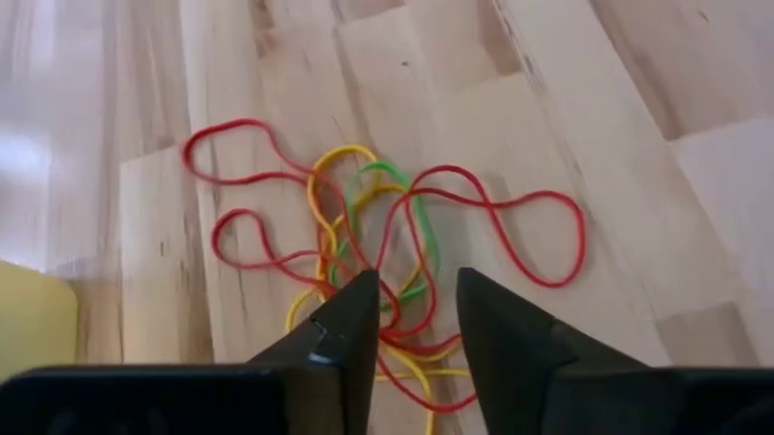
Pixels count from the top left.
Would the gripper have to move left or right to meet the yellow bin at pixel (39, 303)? left
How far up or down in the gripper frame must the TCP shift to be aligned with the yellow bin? down: 0.037m
